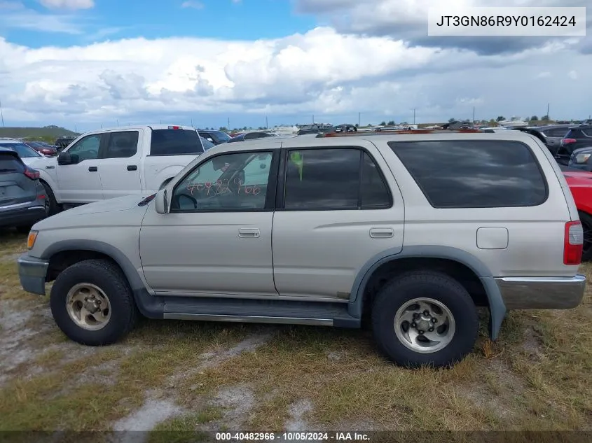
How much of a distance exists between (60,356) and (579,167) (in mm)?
9677

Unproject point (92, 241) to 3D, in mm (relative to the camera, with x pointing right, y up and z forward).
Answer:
(-1700, -164, 4043)

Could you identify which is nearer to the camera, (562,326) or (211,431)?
(211,431)

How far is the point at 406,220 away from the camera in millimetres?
3518

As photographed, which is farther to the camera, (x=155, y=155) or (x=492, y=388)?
(x=155, y=155)

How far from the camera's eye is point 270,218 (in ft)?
12.3

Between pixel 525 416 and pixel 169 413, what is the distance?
7.62 feet

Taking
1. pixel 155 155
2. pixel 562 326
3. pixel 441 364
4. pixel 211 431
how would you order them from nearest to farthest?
pixel 211 431 < pixel 441 364 < pixel 562 326 < pixel 155 155

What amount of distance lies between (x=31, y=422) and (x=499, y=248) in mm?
3335

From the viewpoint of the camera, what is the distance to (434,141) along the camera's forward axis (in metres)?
3.68

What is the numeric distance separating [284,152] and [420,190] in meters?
1.11

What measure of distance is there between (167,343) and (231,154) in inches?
68.8

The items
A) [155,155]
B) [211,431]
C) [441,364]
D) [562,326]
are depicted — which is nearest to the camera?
[211,431]

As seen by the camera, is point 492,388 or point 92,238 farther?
point 92,238

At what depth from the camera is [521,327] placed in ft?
14.3

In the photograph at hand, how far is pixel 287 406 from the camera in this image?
129 inches

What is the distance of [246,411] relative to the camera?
3227 millimetres

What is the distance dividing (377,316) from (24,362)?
114 inches

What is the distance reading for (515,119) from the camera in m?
29.9

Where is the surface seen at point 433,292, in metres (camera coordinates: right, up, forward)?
(0.99, -0.51, 3.48)

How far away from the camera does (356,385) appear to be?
3.46 m

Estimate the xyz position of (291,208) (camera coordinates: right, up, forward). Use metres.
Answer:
(-0.03, 0.10, 3.75)

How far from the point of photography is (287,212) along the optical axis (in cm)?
373
